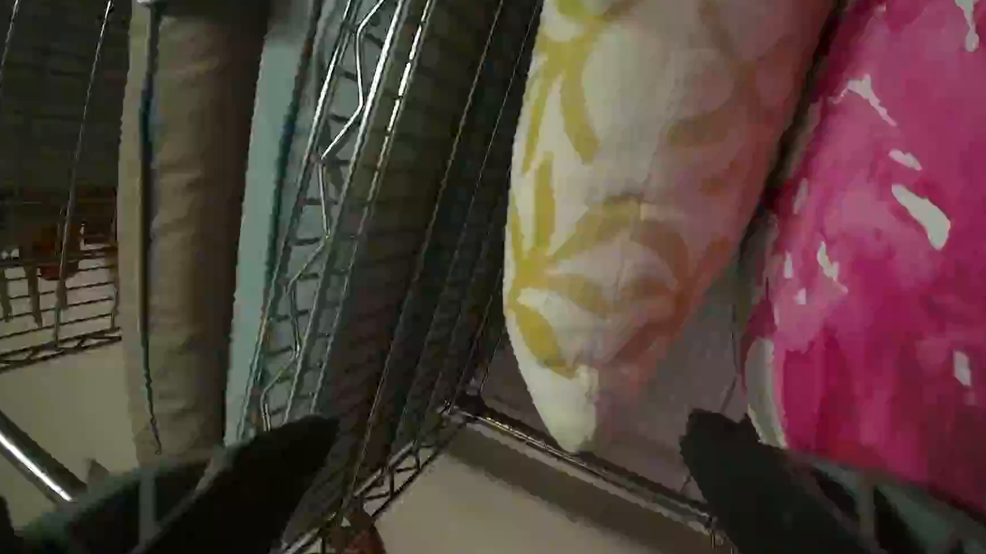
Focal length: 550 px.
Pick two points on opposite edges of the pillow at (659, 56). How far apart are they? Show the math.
True size ≈ 7.5 cm
Opposite edges: (544, 9), (792, 112)
Size in pixels = √((792 − 544)² + (112 − 9)²) = 269 px
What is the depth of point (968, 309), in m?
0.088
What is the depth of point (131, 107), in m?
0.319
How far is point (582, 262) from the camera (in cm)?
14.3
